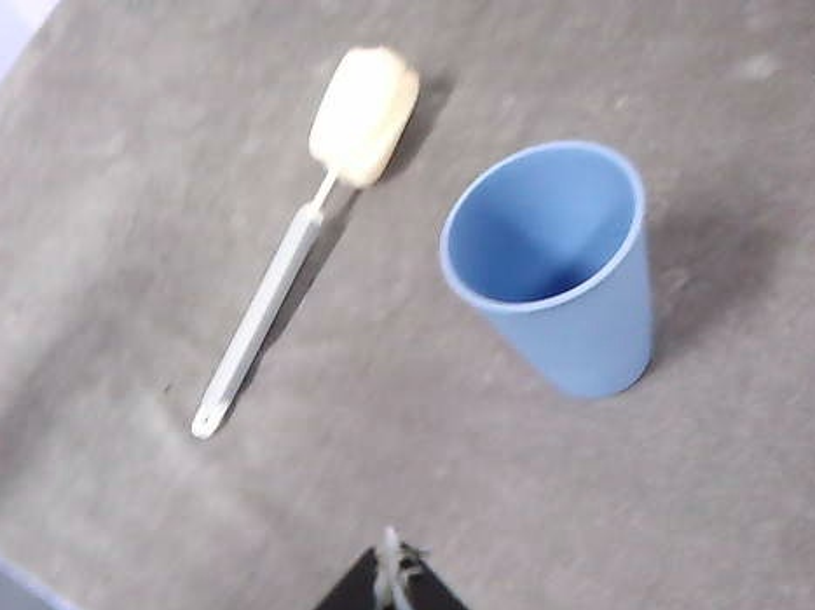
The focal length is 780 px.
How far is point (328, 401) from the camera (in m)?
0.463
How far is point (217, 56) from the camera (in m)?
0.668
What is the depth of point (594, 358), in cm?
33.9
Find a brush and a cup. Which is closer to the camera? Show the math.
Brush: at (299, 244), depth: about 50.8 cm
Cup: at (555, 264), depth: about 38.5 cm
Comparison: 38.5 < 50.8
Closer: cup
